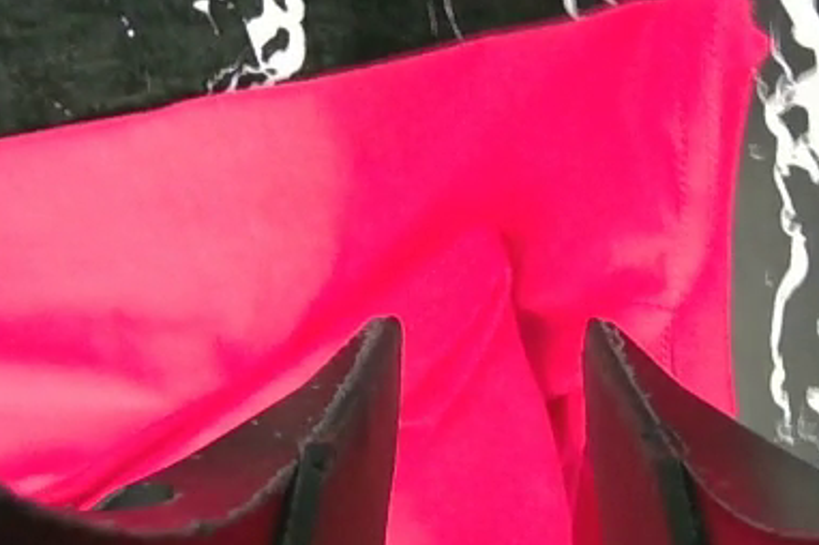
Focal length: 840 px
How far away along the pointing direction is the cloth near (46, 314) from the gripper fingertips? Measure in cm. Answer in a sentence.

Ignoring sideways offset, the cloth near (46, 314) is ahead of the fingertips along the gripper's pointing direction by 5.8 centimetres.

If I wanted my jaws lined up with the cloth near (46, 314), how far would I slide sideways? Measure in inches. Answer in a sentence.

For the fingers to line up with the cloth near (46, 314), the hand should shift 5.2 inches to the left.

